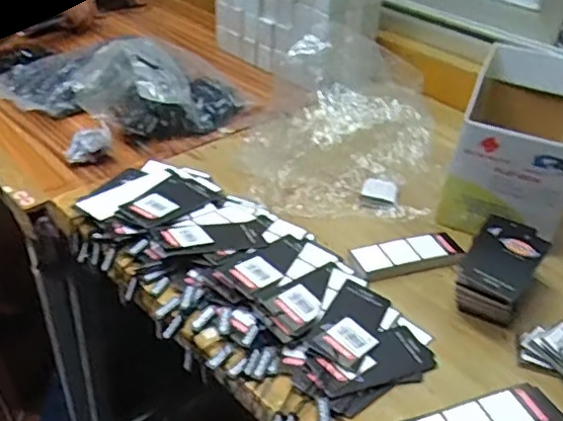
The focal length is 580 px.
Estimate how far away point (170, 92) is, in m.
0.759
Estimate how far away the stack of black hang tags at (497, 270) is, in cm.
57.2
